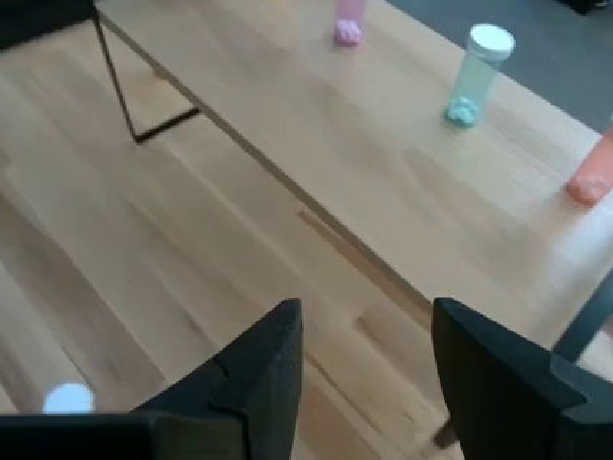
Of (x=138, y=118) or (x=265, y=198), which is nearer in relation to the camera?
(x=265, y=198)

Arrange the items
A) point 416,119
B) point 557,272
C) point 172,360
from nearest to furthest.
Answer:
point 557,272 → point 416,119 → point 172,360

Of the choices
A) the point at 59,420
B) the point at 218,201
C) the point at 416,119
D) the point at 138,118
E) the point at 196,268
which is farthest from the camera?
the point at 138,118

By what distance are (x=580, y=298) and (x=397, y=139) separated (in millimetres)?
145

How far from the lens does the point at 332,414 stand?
345mm

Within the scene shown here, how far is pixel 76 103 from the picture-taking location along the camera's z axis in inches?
20.52

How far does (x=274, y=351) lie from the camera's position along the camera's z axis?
77 millimetres

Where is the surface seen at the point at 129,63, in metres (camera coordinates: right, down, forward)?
(-0.209, -0.197, 0.564)

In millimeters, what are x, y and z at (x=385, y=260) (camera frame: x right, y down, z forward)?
(43, 16, 249)

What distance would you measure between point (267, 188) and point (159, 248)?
118mm

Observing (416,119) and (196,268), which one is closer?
(416,119)

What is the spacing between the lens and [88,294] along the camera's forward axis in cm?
39.2

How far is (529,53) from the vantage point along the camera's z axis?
209.1 cm

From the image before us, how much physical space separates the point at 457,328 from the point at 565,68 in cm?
239.6

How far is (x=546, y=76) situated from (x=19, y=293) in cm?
220.1

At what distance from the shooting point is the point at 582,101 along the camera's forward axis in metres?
1.92

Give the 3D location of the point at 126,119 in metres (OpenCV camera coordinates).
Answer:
(-0.185, -0.114, 0.490)

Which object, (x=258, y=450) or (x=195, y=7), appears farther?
(x=195, y=7)

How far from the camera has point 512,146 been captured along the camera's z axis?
1.005 ft

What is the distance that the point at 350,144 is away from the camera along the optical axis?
11.75 inches

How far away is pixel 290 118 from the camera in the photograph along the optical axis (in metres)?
0.31

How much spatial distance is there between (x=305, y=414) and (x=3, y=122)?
431 millimetres

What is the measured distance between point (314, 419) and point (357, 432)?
0.03 metres
